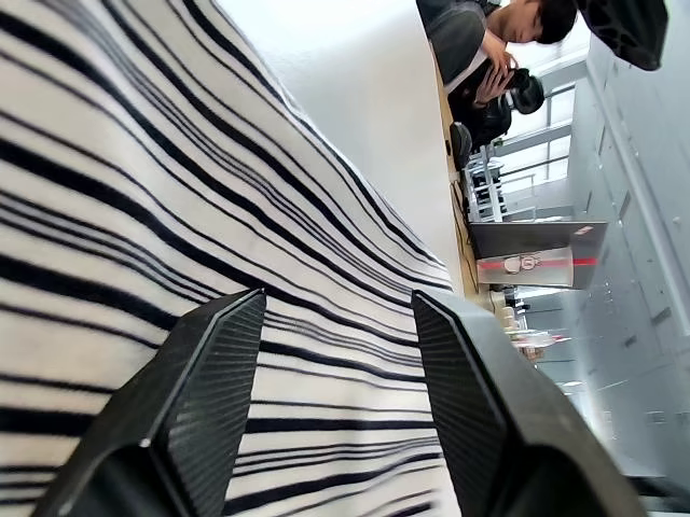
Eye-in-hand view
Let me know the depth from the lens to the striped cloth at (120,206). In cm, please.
7.5 centimeters
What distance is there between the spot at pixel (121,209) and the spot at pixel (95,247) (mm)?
11 millimeters
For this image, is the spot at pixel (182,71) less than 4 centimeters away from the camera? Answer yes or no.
No
